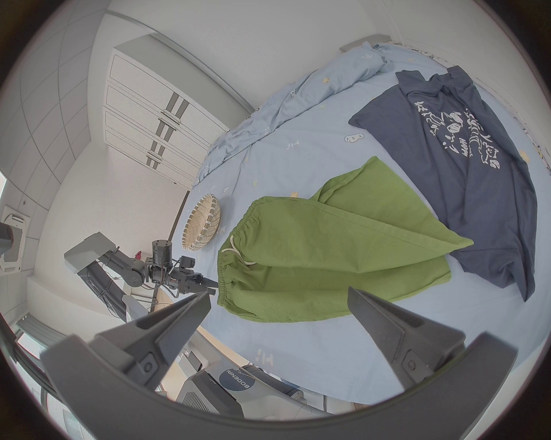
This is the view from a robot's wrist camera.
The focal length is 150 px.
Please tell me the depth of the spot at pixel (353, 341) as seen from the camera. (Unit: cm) around 17.7 cm
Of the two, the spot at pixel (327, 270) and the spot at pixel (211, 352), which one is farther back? the spot at pixel (211, 352)
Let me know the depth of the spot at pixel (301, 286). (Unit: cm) around 27.6 cm
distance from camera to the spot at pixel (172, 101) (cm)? around 95.3 cm
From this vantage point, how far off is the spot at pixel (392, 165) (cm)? around 24.7 cm
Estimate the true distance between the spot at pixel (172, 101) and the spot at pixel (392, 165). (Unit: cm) around 168.8 cm
